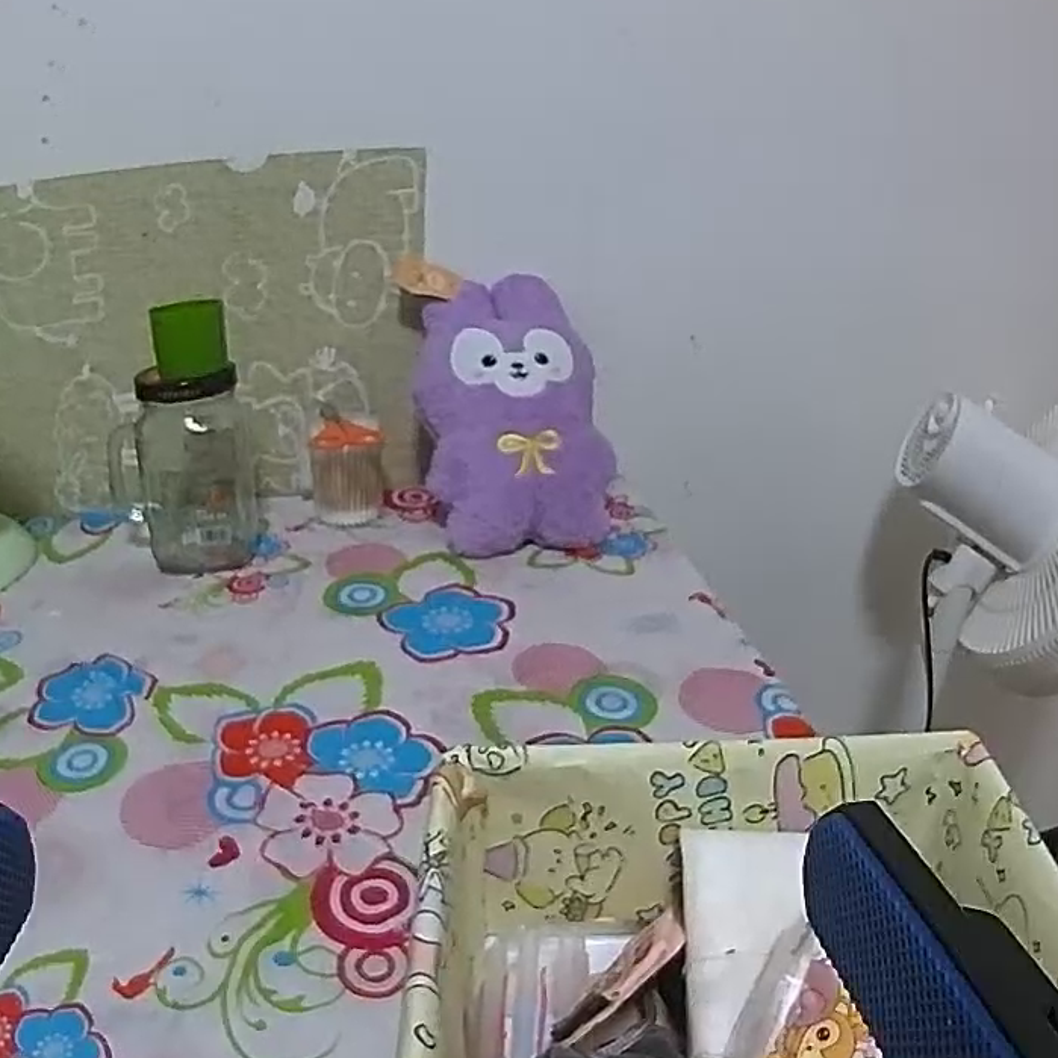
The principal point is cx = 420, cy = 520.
Report x, y, z in cm for the purple plush rabbit, relative to the camera, with axes x right, y down, z forward.
(7.3, -8.5, 65.4)

